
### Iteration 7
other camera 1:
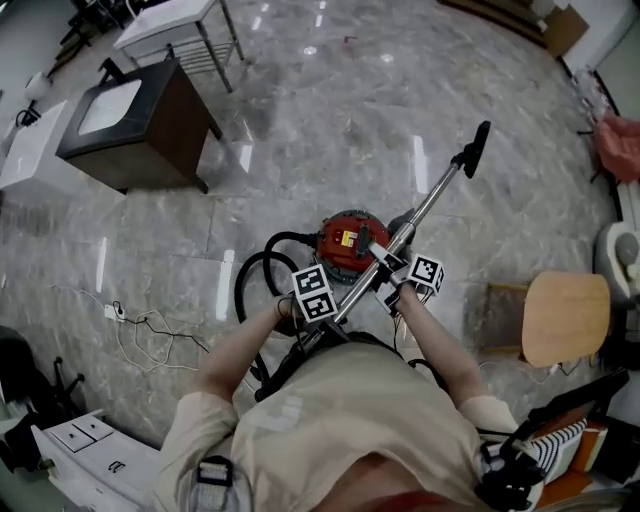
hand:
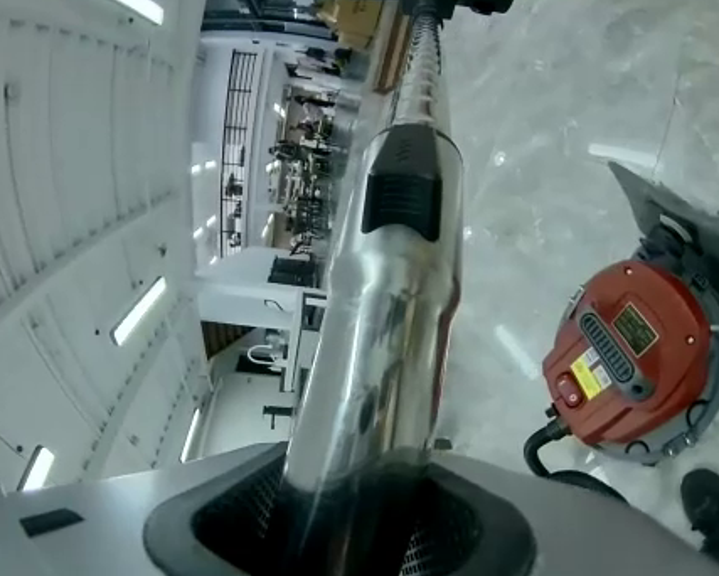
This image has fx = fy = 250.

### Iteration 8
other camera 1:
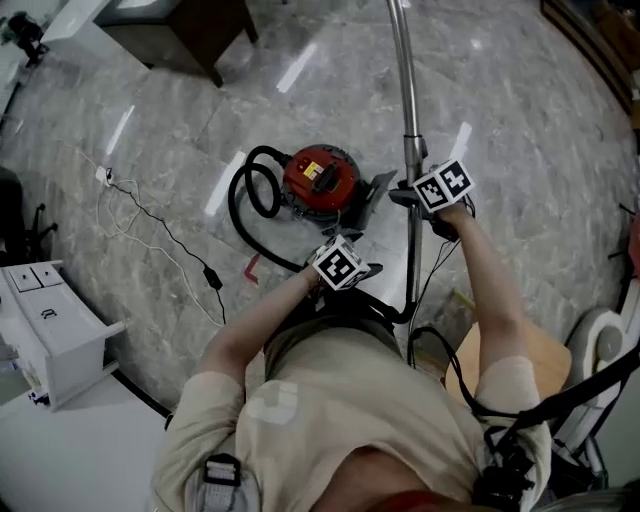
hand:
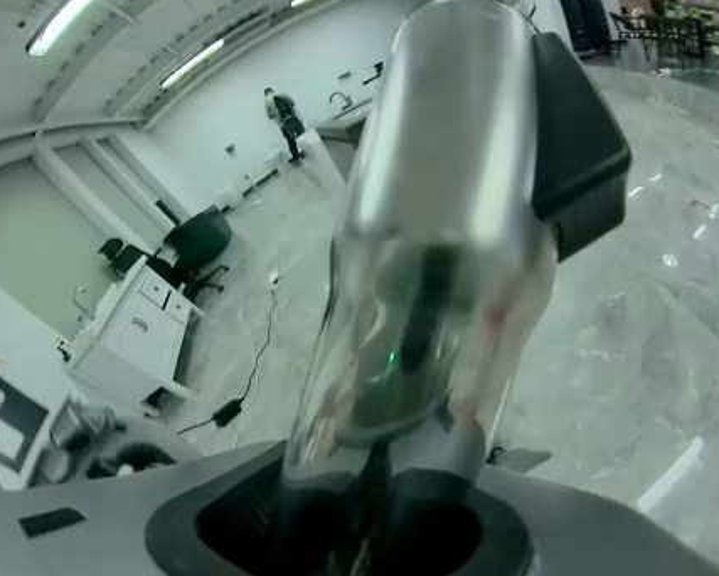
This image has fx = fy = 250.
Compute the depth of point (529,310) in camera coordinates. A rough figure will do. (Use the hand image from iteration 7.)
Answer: ~87 cm
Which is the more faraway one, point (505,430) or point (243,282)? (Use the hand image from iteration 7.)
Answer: Point (243,282)
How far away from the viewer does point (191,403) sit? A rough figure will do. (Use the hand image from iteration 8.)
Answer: ~143 cm
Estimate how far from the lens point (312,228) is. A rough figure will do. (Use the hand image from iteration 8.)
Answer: ~241 cm
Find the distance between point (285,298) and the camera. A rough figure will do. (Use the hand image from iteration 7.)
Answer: ~458 cm
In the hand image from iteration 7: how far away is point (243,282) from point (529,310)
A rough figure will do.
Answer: ~446 cm
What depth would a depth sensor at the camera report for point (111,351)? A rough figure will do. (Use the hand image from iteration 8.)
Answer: ~109 cm
